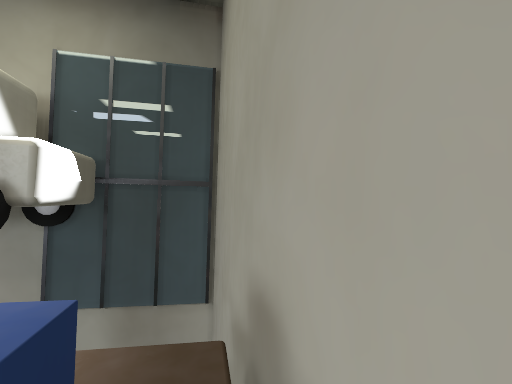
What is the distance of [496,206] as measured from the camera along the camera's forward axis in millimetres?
94

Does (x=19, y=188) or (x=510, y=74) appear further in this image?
(x=19, y=188)

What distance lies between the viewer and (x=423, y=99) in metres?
0.128

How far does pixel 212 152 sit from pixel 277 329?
72.07 inches

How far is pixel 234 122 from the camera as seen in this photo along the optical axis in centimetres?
97.4

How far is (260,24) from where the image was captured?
540mm

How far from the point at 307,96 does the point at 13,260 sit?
2371 mm

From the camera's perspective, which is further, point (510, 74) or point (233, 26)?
point (233, 26)

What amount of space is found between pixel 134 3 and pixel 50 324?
2.458 metres

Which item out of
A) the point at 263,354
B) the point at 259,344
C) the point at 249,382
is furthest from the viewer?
the point at 249,382

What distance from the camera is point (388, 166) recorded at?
15.0 cm

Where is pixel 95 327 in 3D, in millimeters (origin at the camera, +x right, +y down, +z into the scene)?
(-1135, 958, 1927)

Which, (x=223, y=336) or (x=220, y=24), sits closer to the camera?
(x=223, y=336)

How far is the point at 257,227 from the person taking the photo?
50.4 cm

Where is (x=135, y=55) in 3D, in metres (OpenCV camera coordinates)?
(-0.892, -1.010, 2.016)

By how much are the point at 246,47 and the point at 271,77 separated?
0.364 m

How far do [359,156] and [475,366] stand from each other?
0.118 m

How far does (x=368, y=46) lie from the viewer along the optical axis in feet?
0.567

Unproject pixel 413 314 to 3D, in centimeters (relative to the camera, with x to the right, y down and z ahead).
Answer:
(7.5, 5.8, 12.9)

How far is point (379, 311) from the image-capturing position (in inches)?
6.05

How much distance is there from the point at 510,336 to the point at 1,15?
2829mm

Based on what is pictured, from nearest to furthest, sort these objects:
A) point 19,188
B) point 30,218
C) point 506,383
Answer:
point 506,383 → point 19,188 → point 30,218

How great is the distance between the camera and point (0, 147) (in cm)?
123.4
